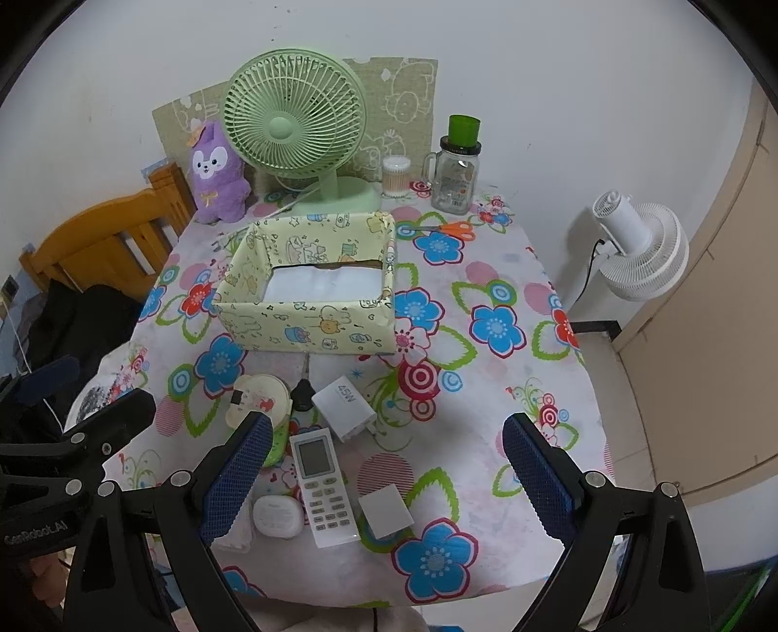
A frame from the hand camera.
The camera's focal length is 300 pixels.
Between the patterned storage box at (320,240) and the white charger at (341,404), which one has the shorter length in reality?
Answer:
white charger
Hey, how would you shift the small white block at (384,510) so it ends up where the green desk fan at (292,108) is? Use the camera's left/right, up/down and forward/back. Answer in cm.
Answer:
11.5 left, 44.5 up and 4.0 forward
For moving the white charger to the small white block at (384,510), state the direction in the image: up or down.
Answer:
down
